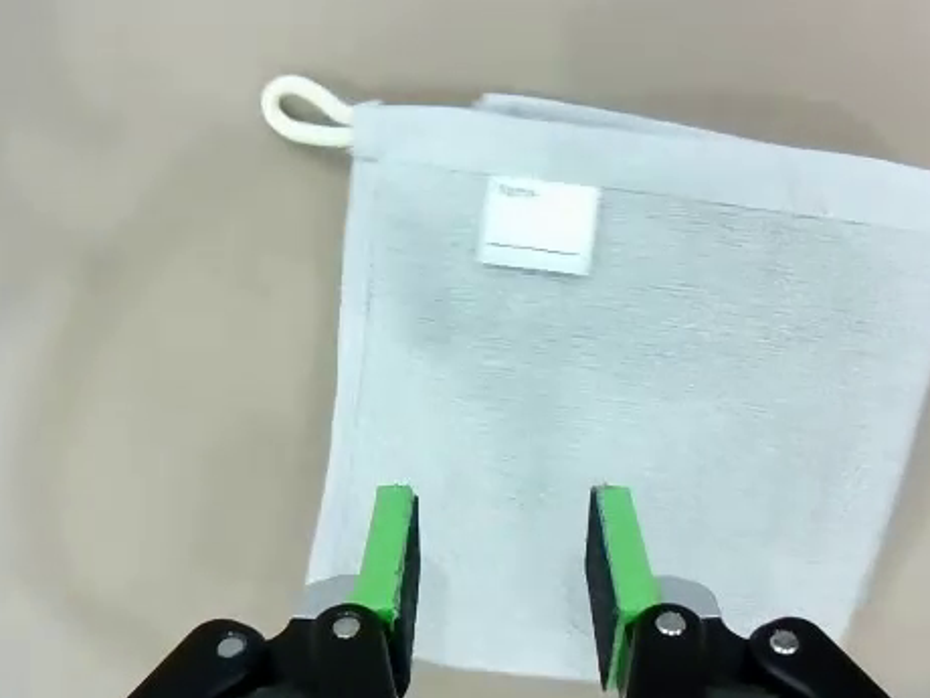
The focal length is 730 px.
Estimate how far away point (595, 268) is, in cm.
21.1
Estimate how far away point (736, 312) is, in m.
0.207
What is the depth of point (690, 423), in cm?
21.5
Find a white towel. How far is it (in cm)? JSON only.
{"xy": [732, 367], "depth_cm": 21.0}
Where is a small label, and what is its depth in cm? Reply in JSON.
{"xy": [538, 223], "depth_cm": 21.0}
